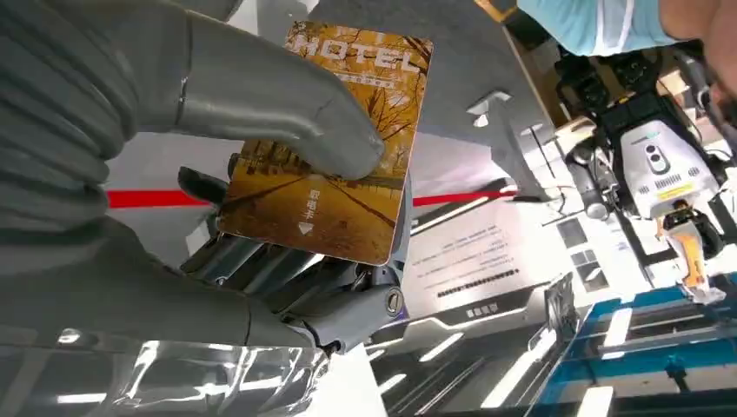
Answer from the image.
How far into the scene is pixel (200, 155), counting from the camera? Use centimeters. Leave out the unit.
250.1
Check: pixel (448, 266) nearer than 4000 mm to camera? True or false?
False
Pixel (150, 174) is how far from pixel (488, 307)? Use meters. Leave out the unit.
6.709
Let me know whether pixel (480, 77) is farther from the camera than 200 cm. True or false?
True
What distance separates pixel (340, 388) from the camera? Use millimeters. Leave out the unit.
3322
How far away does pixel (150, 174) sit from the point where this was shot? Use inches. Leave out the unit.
98.5
